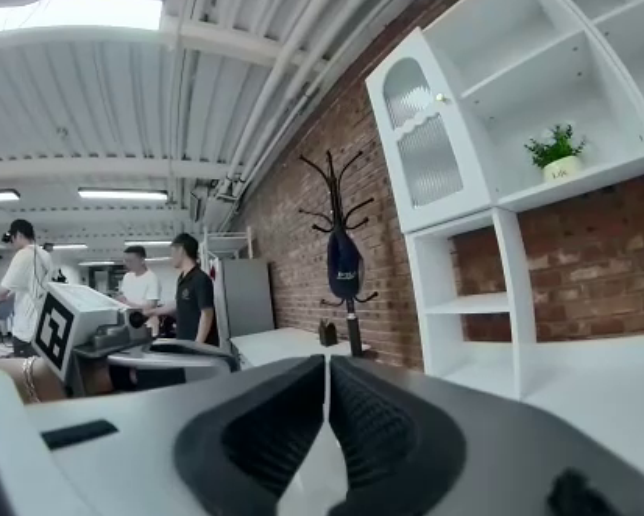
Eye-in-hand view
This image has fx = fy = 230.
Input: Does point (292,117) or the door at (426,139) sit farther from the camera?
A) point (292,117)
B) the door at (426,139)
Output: A
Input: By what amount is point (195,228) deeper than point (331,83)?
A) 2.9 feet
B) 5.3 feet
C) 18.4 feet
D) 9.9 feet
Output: D
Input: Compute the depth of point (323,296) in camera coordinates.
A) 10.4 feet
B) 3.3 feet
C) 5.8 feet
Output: C
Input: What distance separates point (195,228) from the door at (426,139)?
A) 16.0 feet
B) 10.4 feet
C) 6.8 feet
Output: A
